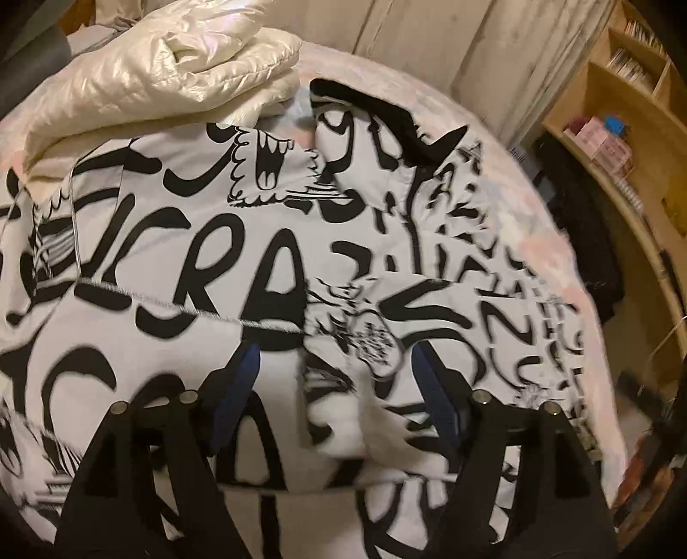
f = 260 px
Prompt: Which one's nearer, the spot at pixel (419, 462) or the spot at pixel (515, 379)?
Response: spot at pixel (419, 462)

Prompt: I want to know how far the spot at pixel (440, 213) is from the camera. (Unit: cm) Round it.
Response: 33

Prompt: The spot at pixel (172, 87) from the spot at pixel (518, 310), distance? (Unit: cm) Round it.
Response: 44

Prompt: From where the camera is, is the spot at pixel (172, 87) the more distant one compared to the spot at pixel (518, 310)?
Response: no

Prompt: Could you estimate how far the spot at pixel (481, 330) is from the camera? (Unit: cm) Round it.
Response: 24

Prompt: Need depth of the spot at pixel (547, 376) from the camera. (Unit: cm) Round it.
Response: 25

